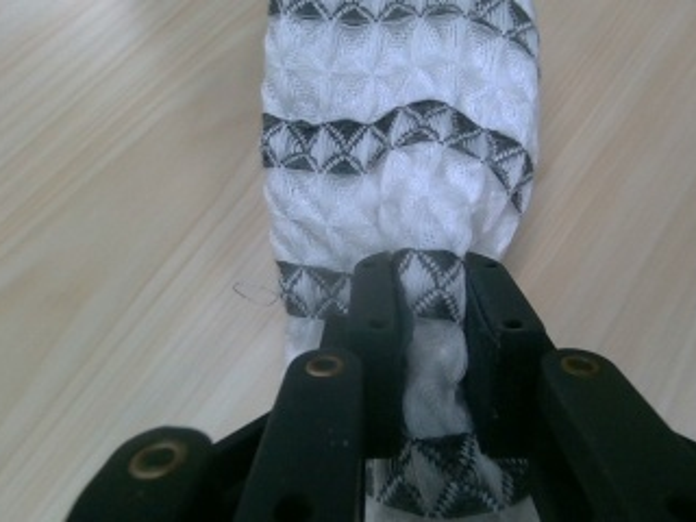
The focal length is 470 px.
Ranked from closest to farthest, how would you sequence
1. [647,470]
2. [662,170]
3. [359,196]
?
1. [647,470]
2. [359,196]
3. [662,170]

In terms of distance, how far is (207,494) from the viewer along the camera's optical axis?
57 mm

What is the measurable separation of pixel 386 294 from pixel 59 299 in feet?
0.364

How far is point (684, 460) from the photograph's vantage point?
49 millimetres

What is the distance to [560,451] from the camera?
2.56 inches

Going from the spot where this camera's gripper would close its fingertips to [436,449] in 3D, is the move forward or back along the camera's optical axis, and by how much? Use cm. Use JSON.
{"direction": "back", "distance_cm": 2.8}

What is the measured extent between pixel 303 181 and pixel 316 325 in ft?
0.108

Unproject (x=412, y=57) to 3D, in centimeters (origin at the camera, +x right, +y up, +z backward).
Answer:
(1.5, 4.7, -10.9)

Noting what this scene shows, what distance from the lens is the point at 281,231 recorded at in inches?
4.40

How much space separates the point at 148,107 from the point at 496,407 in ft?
0.490

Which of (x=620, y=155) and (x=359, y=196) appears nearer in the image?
(x=359, y=196)

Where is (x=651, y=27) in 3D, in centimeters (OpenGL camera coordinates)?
(11.4, 8.8, -16.8)

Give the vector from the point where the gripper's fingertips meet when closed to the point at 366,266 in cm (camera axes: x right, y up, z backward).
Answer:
(-1.4, 0.6, 1.7)

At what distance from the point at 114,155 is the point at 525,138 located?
0.130 m

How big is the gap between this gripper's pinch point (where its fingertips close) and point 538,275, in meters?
0.050

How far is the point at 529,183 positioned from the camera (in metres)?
0.104

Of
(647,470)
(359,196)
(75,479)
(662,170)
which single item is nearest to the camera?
(647,470)

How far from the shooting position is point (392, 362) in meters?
0.074

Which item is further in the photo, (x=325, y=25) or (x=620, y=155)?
(x=620, y=155)

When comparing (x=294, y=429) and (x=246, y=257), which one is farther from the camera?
(x=246, y=257)

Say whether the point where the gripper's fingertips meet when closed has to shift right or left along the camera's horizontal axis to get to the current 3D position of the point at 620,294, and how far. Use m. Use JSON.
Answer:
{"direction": "right", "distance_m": 0.066}

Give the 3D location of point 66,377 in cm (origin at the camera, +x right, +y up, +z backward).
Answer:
(-7.9, -3.3, -13.9)

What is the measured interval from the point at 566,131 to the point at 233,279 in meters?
0.121

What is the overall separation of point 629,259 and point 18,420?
184 millimetres

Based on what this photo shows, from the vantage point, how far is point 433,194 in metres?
0.096

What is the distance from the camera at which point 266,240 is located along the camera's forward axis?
14.9 centimetres

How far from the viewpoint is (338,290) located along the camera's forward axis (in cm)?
10.6
